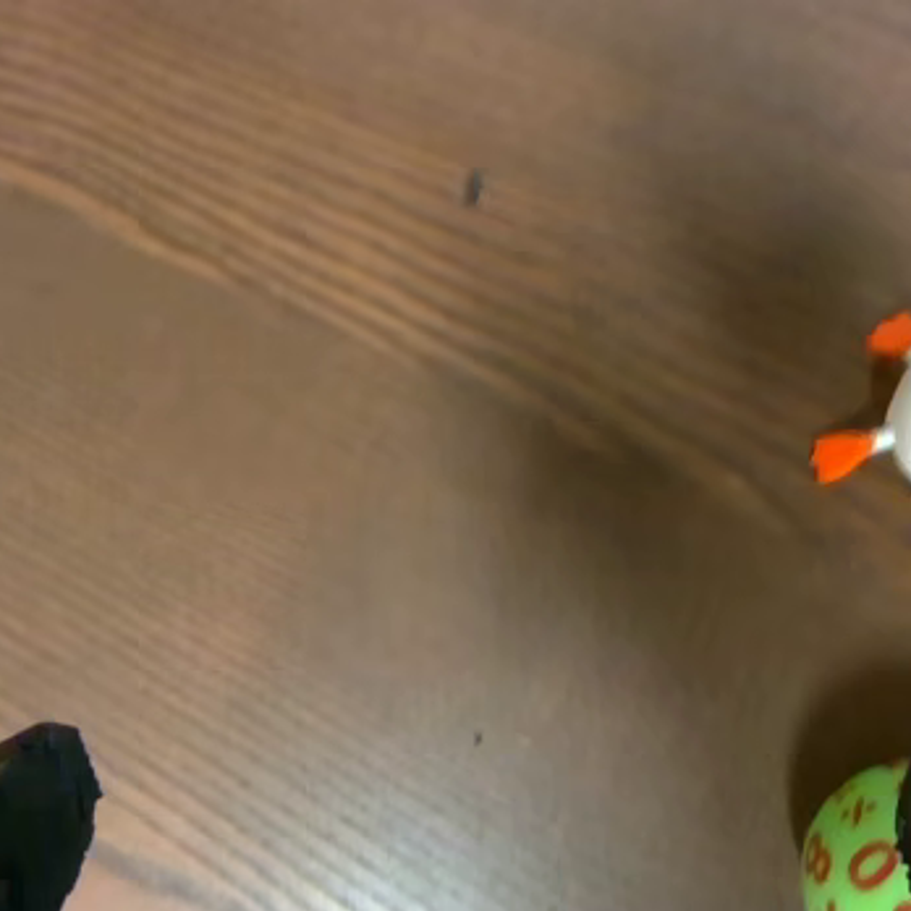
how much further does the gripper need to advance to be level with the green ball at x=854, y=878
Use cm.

That'd be 7.3 centimeters.

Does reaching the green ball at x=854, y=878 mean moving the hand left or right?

Right!

